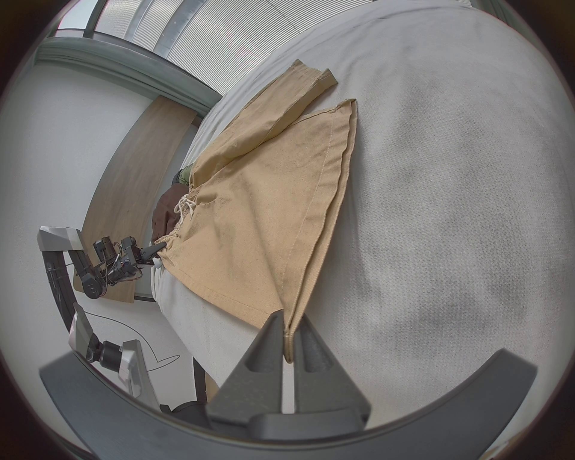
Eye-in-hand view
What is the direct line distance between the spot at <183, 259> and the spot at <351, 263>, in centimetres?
roughly 29.3 cm
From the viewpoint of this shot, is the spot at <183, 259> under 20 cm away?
no
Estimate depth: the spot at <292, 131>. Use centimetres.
About 18.4 cm.
